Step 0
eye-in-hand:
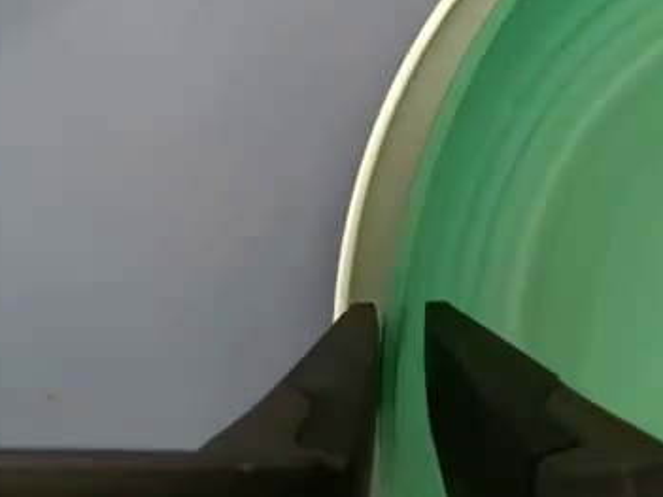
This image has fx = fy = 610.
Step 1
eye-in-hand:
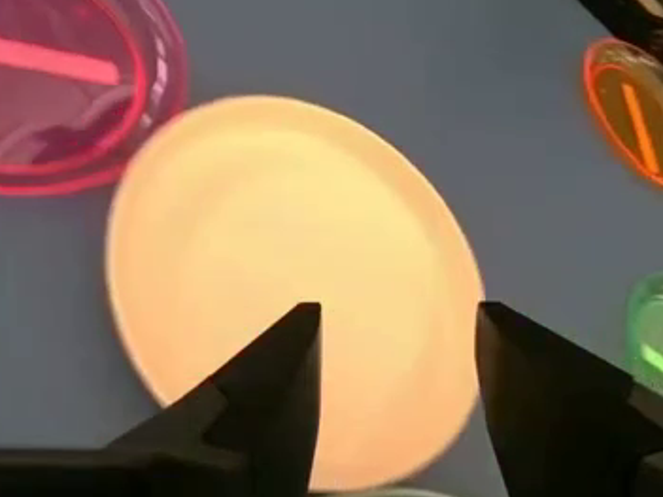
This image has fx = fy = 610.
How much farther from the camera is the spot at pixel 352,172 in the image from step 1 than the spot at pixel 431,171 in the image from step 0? 21.0 cm
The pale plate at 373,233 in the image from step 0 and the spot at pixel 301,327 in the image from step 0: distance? 3.8 cm
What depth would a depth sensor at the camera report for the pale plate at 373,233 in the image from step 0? 12.1 cm
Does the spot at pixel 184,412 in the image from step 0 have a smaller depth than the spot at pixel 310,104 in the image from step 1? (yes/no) yes
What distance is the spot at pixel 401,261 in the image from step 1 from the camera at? 33.5 cm
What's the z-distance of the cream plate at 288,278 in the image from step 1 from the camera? 29.3 cm
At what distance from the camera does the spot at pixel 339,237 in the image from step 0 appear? 14.9 cm
